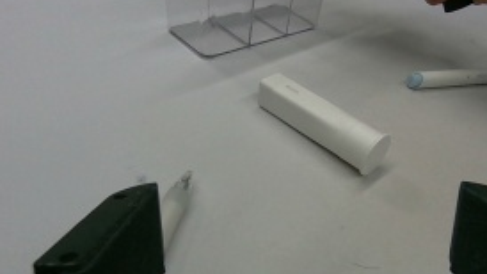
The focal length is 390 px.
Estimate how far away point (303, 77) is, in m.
0.30
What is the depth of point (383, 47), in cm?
35.4
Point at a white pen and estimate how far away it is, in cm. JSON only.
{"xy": [459, 77], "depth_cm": 31.0}
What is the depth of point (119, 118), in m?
0.24
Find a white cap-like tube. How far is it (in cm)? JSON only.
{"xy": [310, 114], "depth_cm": 23.2}
